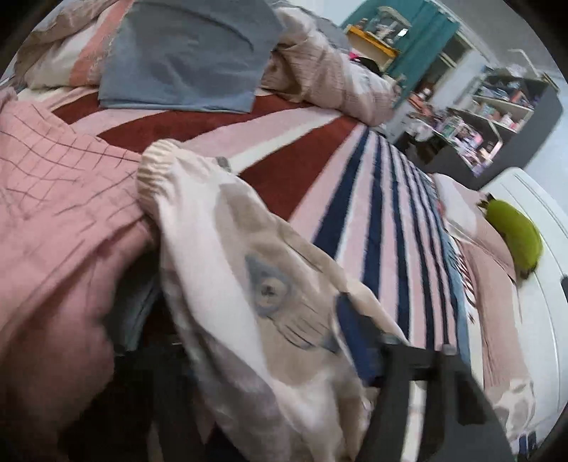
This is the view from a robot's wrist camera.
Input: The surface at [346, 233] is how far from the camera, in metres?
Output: 0.269
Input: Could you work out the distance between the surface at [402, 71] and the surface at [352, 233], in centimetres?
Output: 279.5
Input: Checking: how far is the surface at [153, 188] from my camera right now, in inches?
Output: 3.0
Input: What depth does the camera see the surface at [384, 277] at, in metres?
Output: 0.258
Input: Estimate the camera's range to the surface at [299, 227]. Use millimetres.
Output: 227
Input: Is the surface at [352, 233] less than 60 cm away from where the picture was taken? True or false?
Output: true
